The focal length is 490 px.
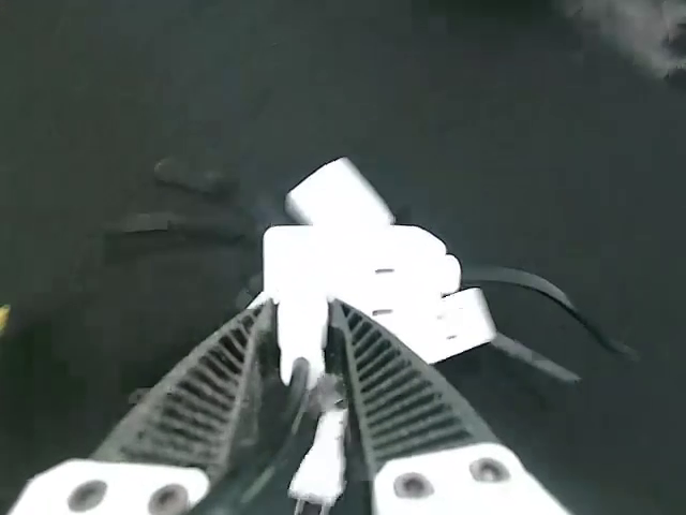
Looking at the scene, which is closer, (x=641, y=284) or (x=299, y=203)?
(x=299, y=203)

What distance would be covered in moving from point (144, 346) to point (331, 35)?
226 millimetres

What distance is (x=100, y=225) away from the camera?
273mm

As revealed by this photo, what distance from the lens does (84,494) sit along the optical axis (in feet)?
0.241

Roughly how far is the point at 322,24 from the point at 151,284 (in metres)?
0.202

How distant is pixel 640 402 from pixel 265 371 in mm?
259

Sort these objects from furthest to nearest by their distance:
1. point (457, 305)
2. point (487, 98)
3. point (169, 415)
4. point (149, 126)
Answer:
point (487, 98) > point (149, 126) > point (457, 305) > point (169, 415)

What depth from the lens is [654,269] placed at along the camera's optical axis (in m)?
0.306

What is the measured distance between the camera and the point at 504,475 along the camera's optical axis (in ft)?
0.254

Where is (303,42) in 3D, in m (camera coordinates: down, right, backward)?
(-0.136, -0.022, -0.321)

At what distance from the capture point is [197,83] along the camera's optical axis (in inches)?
11.98

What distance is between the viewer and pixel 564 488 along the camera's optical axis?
0.859ft

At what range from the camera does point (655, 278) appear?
11.96 inches

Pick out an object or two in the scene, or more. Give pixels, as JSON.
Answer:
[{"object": "socket", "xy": [354, 268]}]

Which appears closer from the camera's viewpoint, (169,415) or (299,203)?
(169,415)

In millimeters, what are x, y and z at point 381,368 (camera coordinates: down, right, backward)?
(25, 9, -105)

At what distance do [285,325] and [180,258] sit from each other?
0.165 m

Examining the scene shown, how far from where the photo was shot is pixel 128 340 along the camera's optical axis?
0.258 metres
